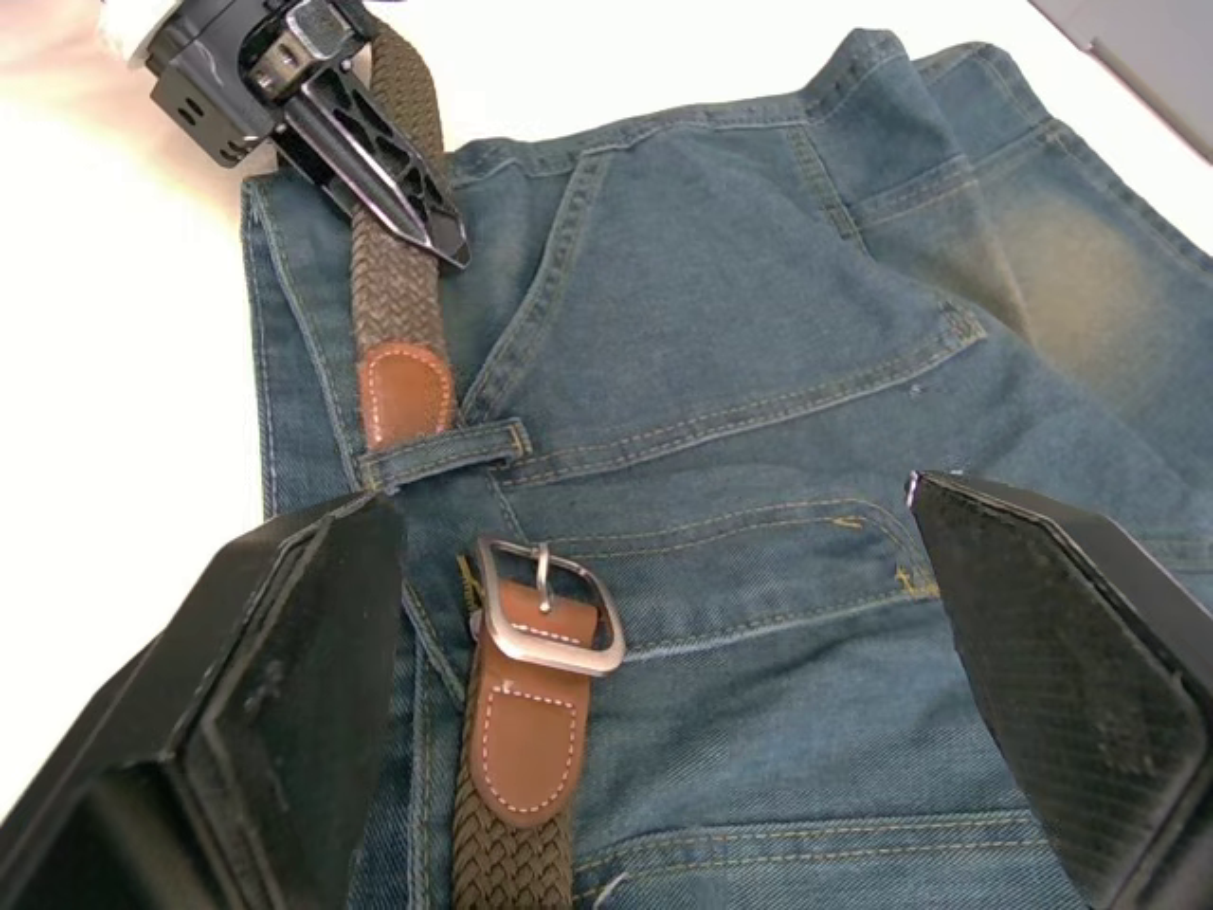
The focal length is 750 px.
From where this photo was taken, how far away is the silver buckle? Estimated at 181 millimetres.
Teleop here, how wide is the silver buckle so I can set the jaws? 35 millimetres or so.
